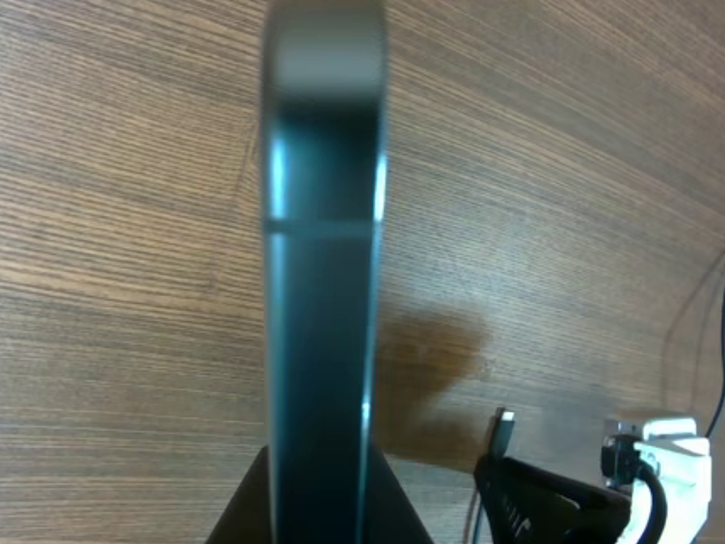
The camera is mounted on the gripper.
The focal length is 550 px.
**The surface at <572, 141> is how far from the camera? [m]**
0.339 metres or so.

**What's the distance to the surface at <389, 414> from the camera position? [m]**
About 0.325 metres.

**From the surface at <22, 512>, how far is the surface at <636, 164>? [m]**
Just about 0.403 metres.

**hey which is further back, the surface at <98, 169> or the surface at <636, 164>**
The surface at <636, 164>, it's more distant.

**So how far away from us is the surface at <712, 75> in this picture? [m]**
About 0.382 metres.

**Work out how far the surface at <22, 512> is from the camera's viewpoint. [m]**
I'd say 0.240 metres.

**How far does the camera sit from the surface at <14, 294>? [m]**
It's roughly 0.218 metres from the lens.

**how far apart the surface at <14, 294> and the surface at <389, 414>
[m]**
The distance is about 0.208 metres.

